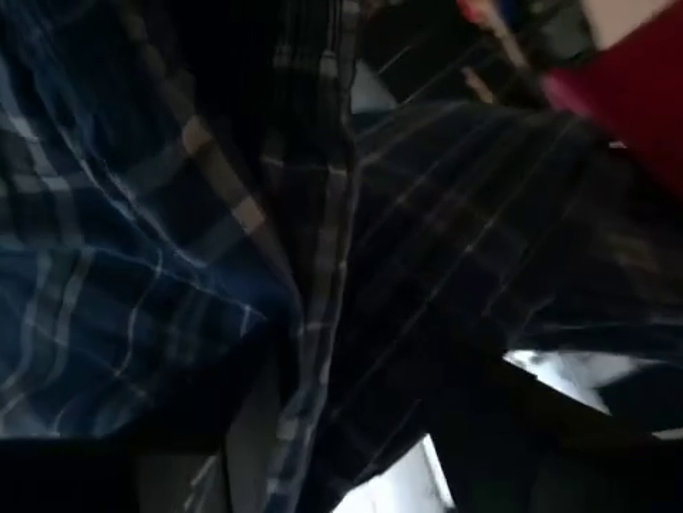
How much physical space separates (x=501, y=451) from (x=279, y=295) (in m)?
0.05

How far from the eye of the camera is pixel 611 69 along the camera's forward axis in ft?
1.60

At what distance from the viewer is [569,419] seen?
63mm

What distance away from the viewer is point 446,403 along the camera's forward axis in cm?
8.8

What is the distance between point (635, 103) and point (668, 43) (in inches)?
2.71

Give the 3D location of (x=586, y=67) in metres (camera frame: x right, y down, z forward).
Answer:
(0.259, -0.200, 0.502)

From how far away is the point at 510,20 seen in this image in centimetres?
289.6

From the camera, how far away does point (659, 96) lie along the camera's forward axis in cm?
44.4

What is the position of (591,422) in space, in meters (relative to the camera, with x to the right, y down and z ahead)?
(0.033, 0.022, 0.063)

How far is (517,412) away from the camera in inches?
2.57

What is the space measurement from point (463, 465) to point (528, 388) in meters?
0.02

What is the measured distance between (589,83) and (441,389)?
0.51 m

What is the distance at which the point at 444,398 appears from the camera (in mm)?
89

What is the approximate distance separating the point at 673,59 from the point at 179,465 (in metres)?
0.56

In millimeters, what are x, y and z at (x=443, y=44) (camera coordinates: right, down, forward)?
(914, -1913, 4232)

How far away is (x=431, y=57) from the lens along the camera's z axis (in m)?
4.37

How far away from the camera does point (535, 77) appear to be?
352.8 cm
